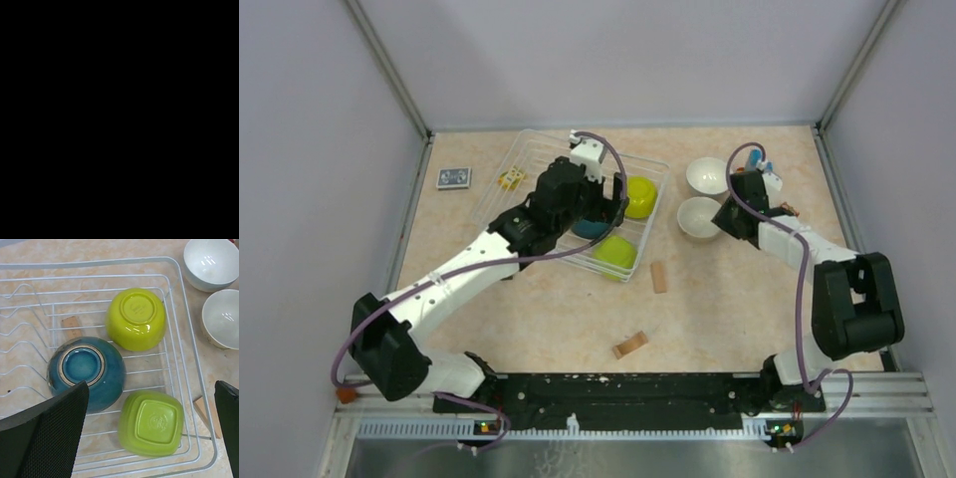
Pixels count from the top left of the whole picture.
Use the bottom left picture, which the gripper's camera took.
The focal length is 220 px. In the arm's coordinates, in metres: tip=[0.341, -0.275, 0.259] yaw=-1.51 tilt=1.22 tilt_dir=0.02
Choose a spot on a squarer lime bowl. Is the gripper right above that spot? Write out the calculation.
Squarer lime bowl: at (151, 423)
Going straight down, the gripper lands at: (136, 411)
Error right in the image: about 0.022 m
Error up in the image: about -0.014 m
Image right, in the arm's axes = (cos(yaw), sin(yaw)) = (cos(-1.51), sin(-1.51)) = (0.061, -0.998)
Image up, in the arm's axes = (-sin(yaw), cos(yaw)) = (0.998, 0.061)
Move = error right * image right + error up * image up = 0.022 * (0.061, -0.998) + (-0.014) * (0.998, 0.061) = (-0.013, -0.023) m
Target = tip + move = (0.341, -0.275) + (-0.013, -0.023) = (0.328, -0.298) m
Distance to move = sqrt((-0.013)^2 + (-0.023)^2) = 0.026 m
Lined up (within 0.02 m)? 0.026 >= 0.02, so no
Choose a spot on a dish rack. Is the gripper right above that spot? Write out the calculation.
Dish rack: at (12, 338)
Going straight down, the gripper lands at: (136, 411)
Error right in the image: about -0.222 m
Error up in the image: about 0.130 m
Image right, in the arm's axes = (cos(yaw), sin(yaw)) = (cos(-1.51), sin(-1.51)) = (0.061, -0.998)
Image up, in the arm's axes = (-sin(yaw), cos(yaw)) = (0.998, 0.061)
Move = error right * image right + error up * image up = -0.222 * (0.061, -0.998) + 0.130 * (0.998, 0.061) = (0.116, 0.229) m
Target = tip + move = (0.341, -0.275) + (0.116, 0.229) = (0.457, -0.046) m
Distance to move = sqrt(0.116^2 + 0.229^2) = 0.257 m
Lined up (within 0.02 m)? 0.257 >= 0.02, so no
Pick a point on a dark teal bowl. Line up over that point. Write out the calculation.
Dark teal bowl: at (87, 369)
Going straight down, the gripper lands at: (136, 411)
Error right in the image: about -0.069 m
Error up in the image: about 0.052 m
Image right, in the arm's axes = (cos(yaw), sin(yaw)) = (cos(-1.51), sin(-1.51)) = (0.061, -0.998)
Image up, in the arm's axes = (-sin(yaw), cos(yaw)) = (0.998, 0.061)
Move = error right * image right + error up * image up = -0.069 * (0.061, -0.998) + 0.052 * (0.998, 0.061) = (0.048, 0.072) m
Target = tip + move = (0.341, -0.275) + (0.048, 0.072) = (0.389, -0.203) m
Distance to move = sqrt(0.048^2 + 0.072^2) = 0.087 m
Lined up before the move (within 0.02 m)? 0.087 >= 0.02, so no
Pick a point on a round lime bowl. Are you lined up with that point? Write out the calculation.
Round lime bowl: at (136, 319)
Going straight down, the gripper lands at: (136, 411)
Error right in the image: about -0.004 m
Error up in the image: about 0.143 m
Image right, in the arm's axes = (cos(yaw), sin(yaw)) = (cos(-1.51), sin(-1.51)) = (0.061, -0.998)
Image up, in the arm's axes = (-sin(yaw), cos(yaw)) = (0.998, 0.061)
Move = error right * image right + error up * image up = -0.004 * (0.061, -0.998) + 0.143 * (0.998, 0.061) = (0.142, 0.013) m
Target = tip + move = (0.341, -0.275) + (0.142, 0.013) = (0.483, -0.262) m
Distance to move = sqrt(0.142^2 + 0.013^2) = 0.143 m
Lined up (within 0.02 m)? 0.143 >= 0.02, so no
